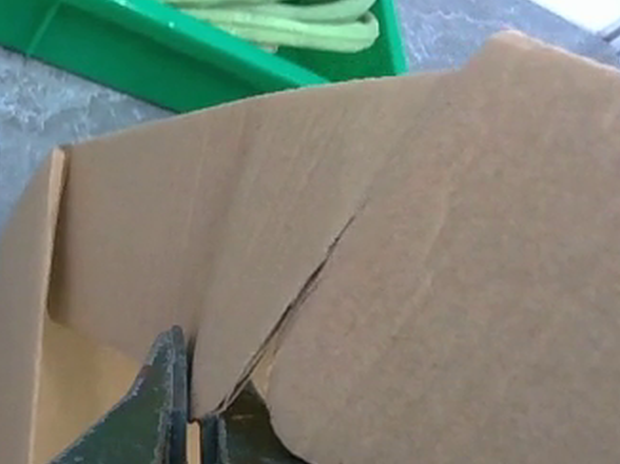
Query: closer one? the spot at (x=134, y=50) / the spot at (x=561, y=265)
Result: The spot at (x=561, y=265).
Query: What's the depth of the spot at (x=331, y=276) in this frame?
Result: Around 10.3 cm.
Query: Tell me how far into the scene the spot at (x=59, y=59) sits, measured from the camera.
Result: Around 32.6 cm.
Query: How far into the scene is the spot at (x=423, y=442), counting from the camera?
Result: Around 8.6 cm.
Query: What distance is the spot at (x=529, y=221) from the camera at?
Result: Around 8.8 cm.
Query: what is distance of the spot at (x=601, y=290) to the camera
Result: Around 8.2 cm.
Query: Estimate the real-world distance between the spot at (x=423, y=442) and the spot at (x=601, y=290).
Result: Around 2.5 cm.
